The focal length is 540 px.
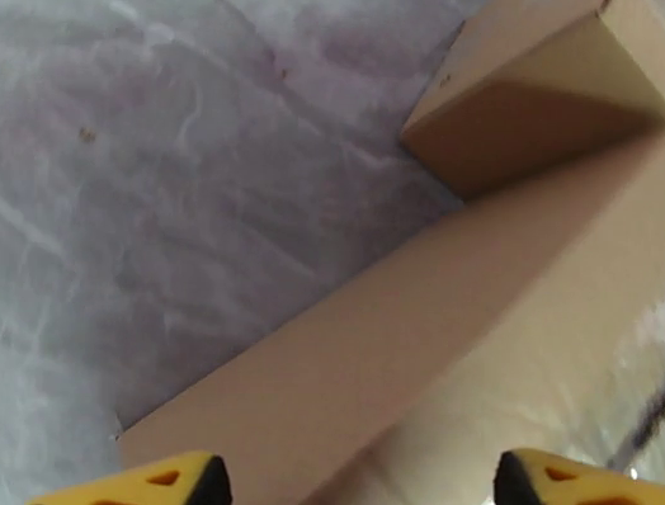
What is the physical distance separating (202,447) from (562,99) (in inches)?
7.74

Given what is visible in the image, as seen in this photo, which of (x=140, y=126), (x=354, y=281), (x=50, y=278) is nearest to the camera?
(x=50, y=278)

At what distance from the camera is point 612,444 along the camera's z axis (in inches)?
5.26

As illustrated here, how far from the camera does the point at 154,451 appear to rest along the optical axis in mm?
184

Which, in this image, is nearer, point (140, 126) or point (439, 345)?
point (439, 345)

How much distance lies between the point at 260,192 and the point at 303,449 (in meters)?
0.173

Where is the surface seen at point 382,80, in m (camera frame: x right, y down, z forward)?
(0.030, -0.105, 0.316)

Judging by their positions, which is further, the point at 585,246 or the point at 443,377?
the point at 585,246

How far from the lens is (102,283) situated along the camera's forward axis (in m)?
0.240

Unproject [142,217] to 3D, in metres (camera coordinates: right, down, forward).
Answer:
(-0.094, -0.016, 0.252)

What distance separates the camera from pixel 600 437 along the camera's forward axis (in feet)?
0.434

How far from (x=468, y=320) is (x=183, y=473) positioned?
0.291 ft

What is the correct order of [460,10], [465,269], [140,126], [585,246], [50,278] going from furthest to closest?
[460,10]
[140,126]
[50,278]
[465,269]
[585,246]

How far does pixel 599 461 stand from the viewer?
0.428 feet

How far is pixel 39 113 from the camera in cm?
23.6

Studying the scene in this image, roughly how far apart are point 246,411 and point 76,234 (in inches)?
5.09

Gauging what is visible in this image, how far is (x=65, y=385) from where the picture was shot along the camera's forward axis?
8.86 inches

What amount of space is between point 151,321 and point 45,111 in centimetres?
12.1

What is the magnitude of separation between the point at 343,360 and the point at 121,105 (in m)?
0.177

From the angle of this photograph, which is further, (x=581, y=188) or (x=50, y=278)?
(x=50, y=278)

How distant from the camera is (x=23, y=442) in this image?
0.693 feet

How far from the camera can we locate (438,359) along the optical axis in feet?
0.428

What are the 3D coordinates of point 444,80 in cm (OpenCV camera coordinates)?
(6.5, -10.0, 29.8)
